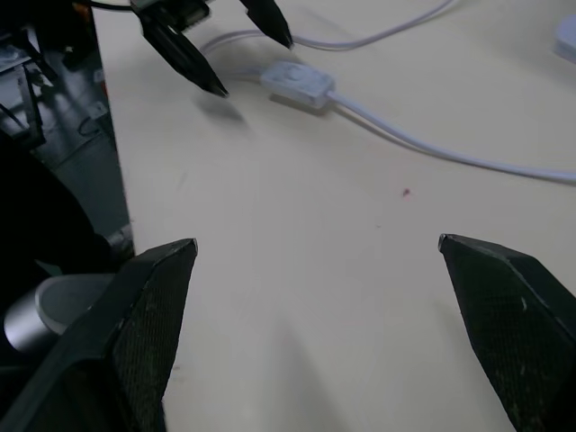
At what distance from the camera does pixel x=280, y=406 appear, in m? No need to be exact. 0.16
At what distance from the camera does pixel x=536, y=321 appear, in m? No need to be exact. 0.06
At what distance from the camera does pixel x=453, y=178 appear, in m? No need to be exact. 0.21
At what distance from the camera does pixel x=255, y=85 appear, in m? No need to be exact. 0.31
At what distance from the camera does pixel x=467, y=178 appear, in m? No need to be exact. 0.21
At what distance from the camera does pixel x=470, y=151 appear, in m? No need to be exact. 0.22
